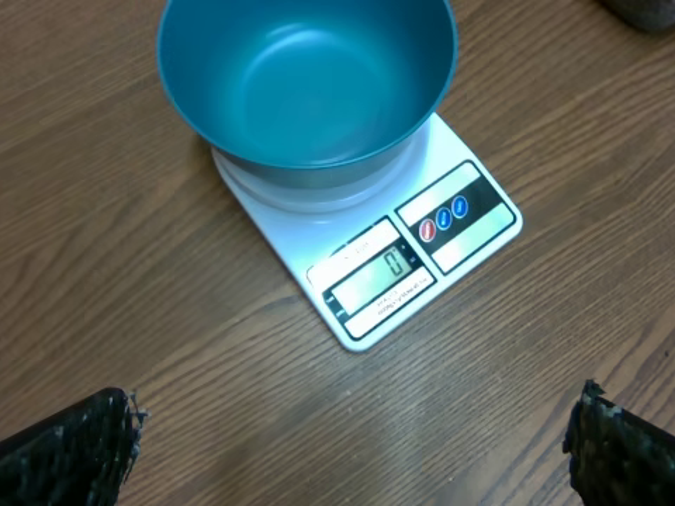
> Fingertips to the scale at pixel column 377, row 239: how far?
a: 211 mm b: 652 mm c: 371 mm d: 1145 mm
a: 211 mm
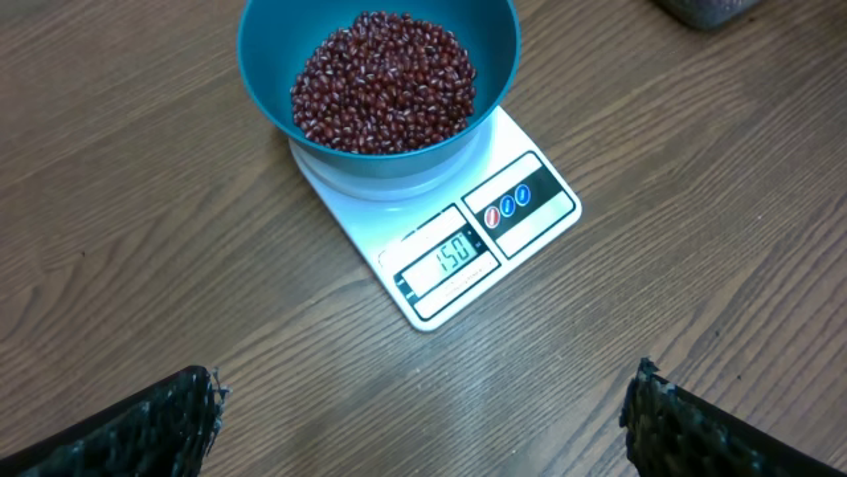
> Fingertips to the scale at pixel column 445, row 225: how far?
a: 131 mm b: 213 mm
b: 213 mm
